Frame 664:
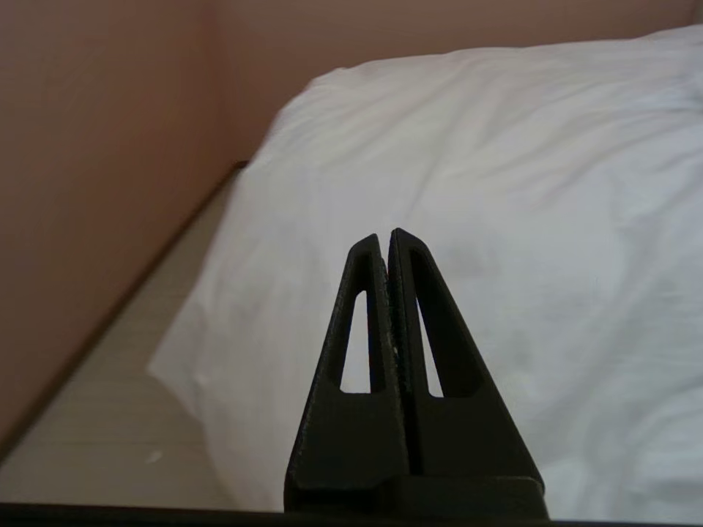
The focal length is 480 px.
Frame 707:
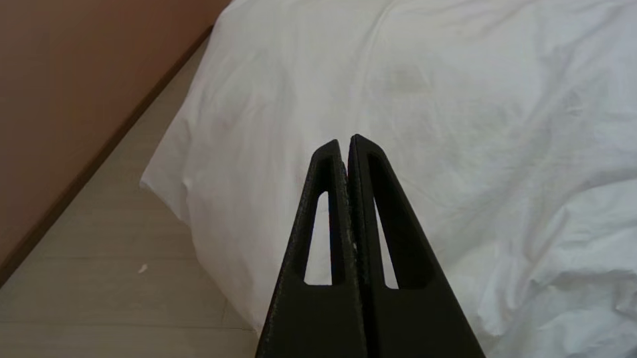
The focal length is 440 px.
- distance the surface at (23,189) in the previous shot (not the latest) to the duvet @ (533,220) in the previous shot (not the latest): 121.4 cm
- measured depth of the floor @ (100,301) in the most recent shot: 102.4 cm
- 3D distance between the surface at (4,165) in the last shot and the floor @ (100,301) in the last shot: 45.2 cm
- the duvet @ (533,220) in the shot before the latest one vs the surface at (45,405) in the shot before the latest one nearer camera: the duvet @ (533,220) in the shot before the latest one
